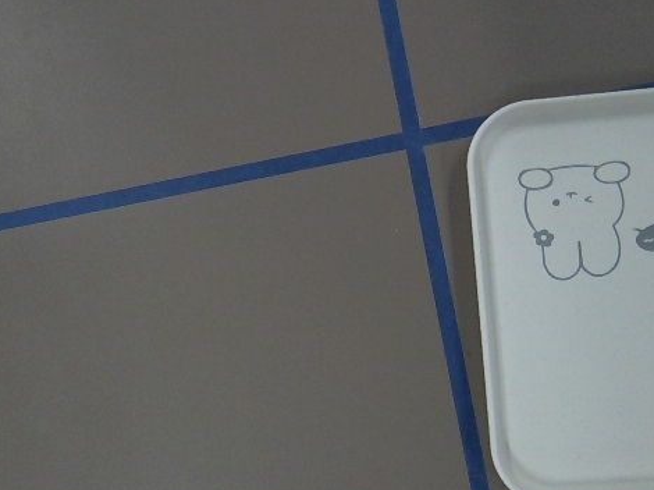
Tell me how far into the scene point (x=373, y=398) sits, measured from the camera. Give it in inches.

Approximately 14.5in.

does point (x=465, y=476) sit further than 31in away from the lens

no

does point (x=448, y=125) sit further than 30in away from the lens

no

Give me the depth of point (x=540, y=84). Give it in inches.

Around 14.6in.

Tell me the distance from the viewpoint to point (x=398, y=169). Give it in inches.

I'd say 14.7in.

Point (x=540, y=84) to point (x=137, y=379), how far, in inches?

approx 11.3in

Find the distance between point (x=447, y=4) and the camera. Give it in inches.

14.8in, roughly.

